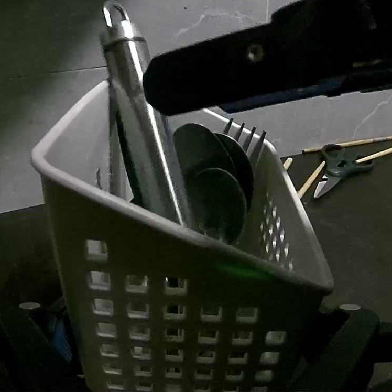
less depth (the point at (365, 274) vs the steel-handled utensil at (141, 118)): steel-handled utensil at (141, 118)
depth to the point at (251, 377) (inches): 4.3
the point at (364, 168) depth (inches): 20.1
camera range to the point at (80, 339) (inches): 4.3
